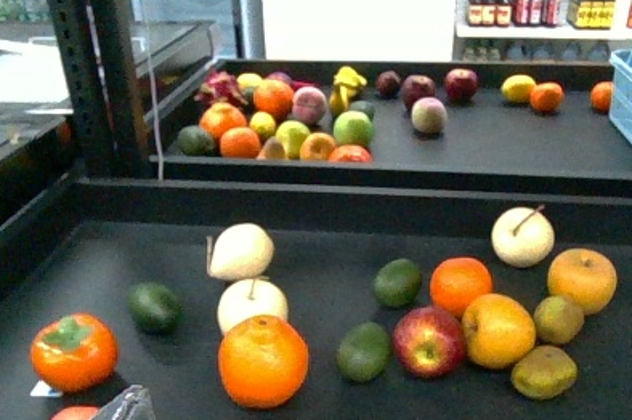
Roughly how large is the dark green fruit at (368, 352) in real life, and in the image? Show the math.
Real size ≈ 6.1 cm
Edges: (337, 352), (390, 352)
Apparent size = 390 − 337 = 53 px
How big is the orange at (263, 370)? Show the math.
Real size ≈ 10.0 cm
Edges: (263, 315), (263, 407)
Apparent size = 407 − 315 = 92 px
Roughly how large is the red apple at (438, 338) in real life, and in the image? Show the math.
Real size ≈ 8.2 cm
Edges: (394, 350), (463, 333)
Apparent size = √((463 − 394)² + (350 − 333)²) = 71 px
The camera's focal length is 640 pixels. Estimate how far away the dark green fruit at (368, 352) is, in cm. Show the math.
Depth = focal length × real size / apparent size = 640 × 6.1 / 53 = 73.7 cm
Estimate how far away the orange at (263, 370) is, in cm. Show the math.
Depth = focal length × real size / apparent size = 640 × 10.0 / 92 = 69.6 cm
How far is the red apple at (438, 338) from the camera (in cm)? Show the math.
Depth = focal length × real size / apparent size = 640 × 8.2 / 71 = 73.9 cm
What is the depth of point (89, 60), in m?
1.003
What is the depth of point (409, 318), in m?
0.757
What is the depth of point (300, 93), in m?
1.633
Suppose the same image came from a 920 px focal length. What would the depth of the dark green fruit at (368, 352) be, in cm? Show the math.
Depth = focal length × real size / apparent size = 920 × 6.1 / 53 = 105.9 cm
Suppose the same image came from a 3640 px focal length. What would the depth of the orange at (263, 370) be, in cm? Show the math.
Depth = focal length × real size / apparent size = 3640 × 10.0 / 92 = 395.7 cm
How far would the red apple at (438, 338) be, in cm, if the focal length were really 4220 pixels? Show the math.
Depth = focal length × real size / apparent size = 4220 × 8.2 / 71 = 487.4 cm
